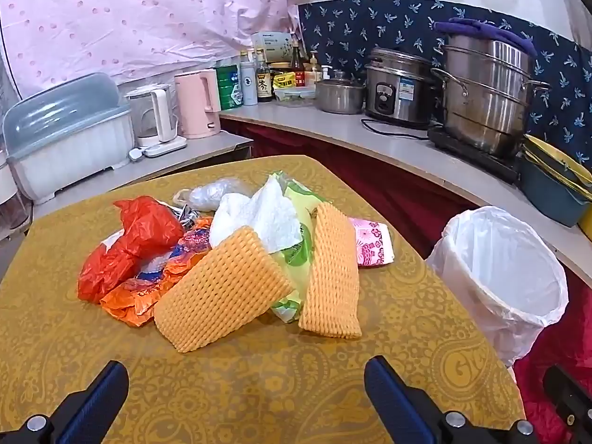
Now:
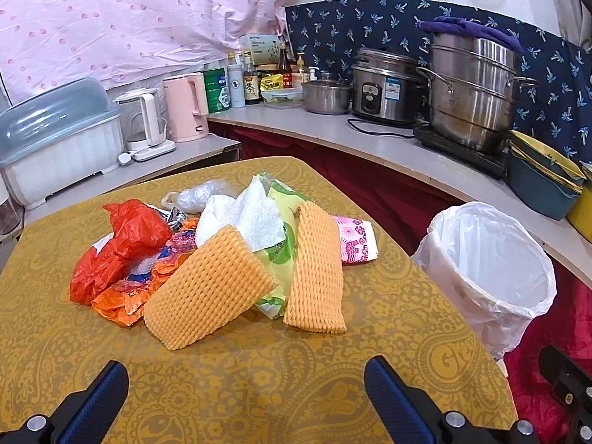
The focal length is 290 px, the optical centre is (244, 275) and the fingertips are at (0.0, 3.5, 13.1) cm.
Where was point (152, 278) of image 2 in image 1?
[163, 278]
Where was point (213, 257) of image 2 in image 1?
[228, 258]
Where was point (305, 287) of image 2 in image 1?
[321, 291]
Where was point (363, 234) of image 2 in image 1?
[379, 237]
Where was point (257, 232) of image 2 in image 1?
[273, 233]
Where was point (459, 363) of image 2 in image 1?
[472, 371]
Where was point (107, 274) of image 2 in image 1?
[117, 273]
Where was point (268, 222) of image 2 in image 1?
[284, 223]
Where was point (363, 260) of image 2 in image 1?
[379, 264]
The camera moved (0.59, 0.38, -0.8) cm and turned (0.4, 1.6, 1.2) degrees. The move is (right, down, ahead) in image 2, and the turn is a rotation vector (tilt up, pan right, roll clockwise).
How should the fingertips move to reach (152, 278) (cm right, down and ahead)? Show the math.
Match in image 1: (163, 278)
Lens distortion: small
With the camera's turn undone = (163, 278) rotated by (-0.4, -1.6, -1.2) degrees = (154, 282)
Disparity in y = 282 - 278 = 4 px, too small to triangulate
Depth ≈ 34.4 cm
Right of the camera ≈ -11.2 cm
Down from the camera ≈ 0.5 cm
Offset = (right, down, depth) - fingertips = (-11.2, 0.5, 34.4) - (0.0, 3.5, 13.1) = (-11.2, -3.0, 21.3) cm
Would closing now pinch that exact spot? no
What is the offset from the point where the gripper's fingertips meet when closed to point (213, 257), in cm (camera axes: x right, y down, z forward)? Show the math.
Match in image 1: (228, 258)
Lens distortion: small
With the camera's turn undone = (228, 258) rotated by (-0.4, -1.6, -1.2) degrees = (220, 260)
Disparity in x = 220 - 213 = 7 px, too small to triangulate
Depth ≈ 22.5 cm
Right of the camera = (x - centre x) · depth / focal length = (213 - 244) · 22.5 / 290 = -2.4 cm
Down from the camera = (y - centre y) · depth / focal length = (257 - 275) · 22.5 / 290 = -1.4 cm
Offset = (right, down, depth) - fingertips = (-2.4, -1.4, 22.5) - (0.0, 3.5, 13.1) = (-2.4, -4.9, 9.4) cm
Would closing now pinch that exact spot? no
